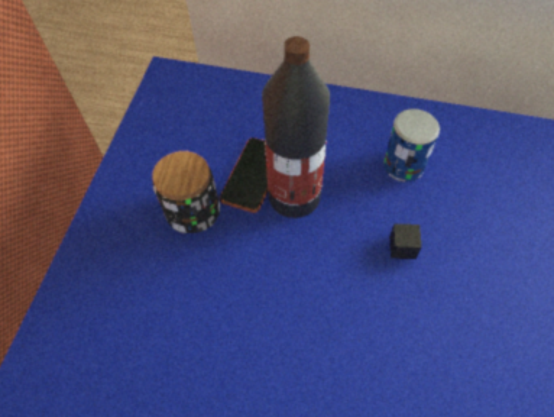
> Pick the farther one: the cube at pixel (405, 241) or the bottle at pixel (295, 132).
The cube
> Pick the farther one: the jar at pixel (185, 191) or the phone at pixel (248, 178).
The phone
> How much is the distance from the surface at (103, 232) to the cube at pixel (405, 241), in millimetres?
476 mm
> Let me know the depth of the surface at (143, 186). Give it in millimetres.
848 mm
